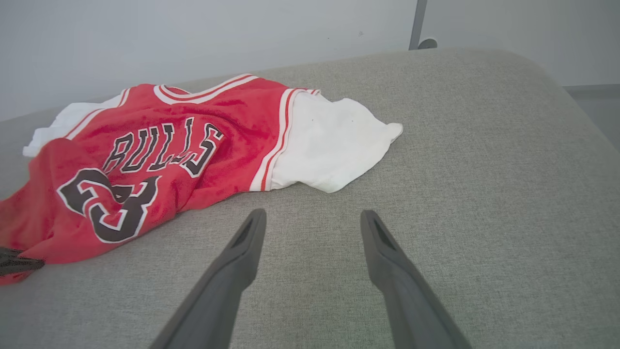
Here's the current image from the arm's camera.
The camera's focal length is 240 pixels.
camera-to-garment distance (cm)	26
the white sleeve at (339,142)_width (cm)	9
